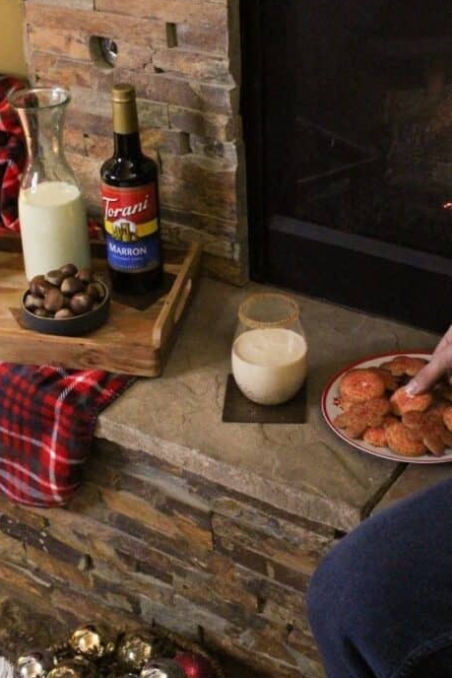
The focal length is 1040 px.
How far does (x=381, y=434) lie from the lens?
4.21 feet

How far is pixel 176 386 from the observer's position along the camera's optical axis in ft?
4.69

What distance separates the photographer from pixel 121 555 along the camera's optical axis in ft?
5.06

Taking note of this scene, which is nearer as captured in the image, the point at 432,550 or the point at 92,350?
the point at 432,550

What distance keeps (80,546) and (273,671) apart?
35 centimetres

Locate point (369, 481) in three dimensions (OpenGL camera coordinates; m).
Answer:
(0.17, -0.17, -1.25)

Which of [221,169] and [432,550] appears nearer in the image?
[432,550]

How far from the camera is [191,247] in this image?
5.39 feet

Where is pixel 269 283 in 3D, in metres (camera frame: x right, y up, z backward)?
(0.07, 0.09, -1.68)

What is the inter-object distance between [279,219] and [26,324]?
0.43 metres

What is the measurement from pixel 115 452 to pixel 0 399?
174 millimetres

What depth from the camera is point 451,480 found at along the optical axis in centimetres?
106

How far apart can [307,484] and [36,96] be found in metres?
0.70

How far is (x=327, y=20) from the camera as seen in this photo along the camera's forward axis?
1.43 m

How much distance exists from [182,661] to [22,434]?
373 mm

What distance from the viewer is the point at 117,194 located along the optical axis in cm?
146

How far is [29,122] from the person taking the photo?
1.48m

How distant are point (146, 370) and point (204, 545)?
0.82 ft

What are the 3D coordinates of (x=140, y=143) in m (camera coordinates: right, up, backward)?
(-0.13, 0.29, -1.53)

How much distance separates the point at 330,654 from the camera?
1.06 m
